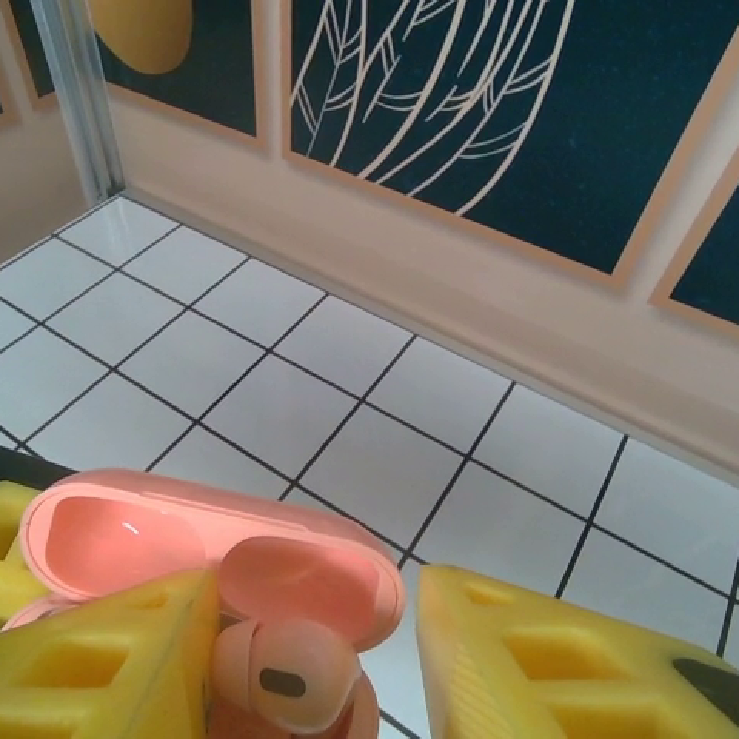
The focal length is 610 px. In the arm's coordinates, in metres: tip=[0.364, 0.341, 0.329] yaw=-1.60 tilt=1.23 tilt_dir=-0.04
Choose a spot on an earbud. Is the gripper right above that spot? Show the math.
Earbud: at (291, 673)
Where the gripper would land: (316, 604)
Offset right in the image ≈ -0.004 m
Offset up in the image ≈ -0.013 m
Image right, in the arm's axes = (cos(yaw), sin(yaw)) = (cos(-1.60), sin(-1.60)) = (-0.029, -1.000)
Image up, in the arm's axes = (-sin(yaw), cos(yaw)) = (1.000, -0.029)
Move = offset right * image right + offset up * image up = -0.004 * (-0.029, -1.000) + (-0.013) * (1.000, -0.029) = (-0.013, 0.004) m
Goal = tip + move = (0.364, 0.341) + (-0.013, 0.004) = (0.351, 0.345) m
Length of the move = sqrt((-0.013)^2 + 0.004^2) = 0.014 m
Lined up (within 0.02 m)? 0.014 < 0.02, so yes
